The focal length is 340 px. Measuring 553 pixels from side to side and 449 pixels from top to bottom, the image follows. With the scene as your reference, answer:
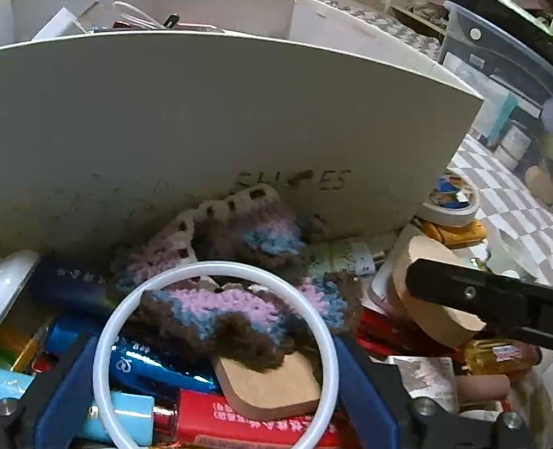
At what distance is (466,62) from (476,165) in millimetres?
221

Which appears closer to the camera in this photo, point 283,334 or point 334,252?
point 283,334

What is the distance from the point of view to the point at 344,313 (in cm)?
13.0

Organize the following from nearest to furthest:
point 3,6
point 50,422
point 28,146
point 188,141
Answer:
point 50,422, point 28,146, point 188,141, point 3,6

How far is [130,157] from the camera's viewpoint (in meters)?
0.109

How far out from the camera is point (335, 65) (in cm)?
11.7

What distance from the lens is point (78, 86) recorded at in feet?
0.272

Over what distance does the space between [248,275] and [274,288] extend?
0.011 meters

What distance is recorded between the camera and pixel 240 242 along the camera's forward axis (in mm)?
132

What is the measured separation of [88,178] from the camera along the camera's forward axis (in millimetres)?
107

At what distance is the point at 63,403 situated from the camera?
2.58 inches

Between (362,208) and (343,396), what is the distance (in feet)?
0.392

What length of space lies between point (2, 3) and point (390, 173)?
0.331 m

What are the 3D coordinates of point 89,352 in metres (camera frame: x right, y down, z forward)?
(-0.058, 0.040, 0.089)

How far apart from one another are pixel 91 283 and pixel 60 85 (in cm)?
7.8

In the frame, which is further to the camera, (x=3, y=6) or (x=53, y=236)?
(x=3, y=6)

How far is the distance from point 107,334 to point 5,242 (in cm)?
6.3

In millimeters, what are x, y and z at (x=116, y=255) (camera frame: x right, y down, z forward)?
(-64, 12, 124)

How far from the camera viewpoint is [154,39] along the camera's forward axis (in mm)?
84

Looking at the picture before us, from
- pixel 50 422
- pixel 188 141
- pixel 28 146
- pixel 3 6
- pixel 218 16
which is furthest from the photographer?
pixel 218 16

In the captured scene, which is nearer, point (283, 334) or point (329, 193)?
point (283, 334)

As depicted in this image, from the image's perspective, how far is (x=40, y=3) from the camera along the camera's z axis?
20.6 cm

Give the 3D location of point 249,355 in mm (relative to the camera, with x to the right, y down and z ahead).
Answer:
(-8, 44, 106)
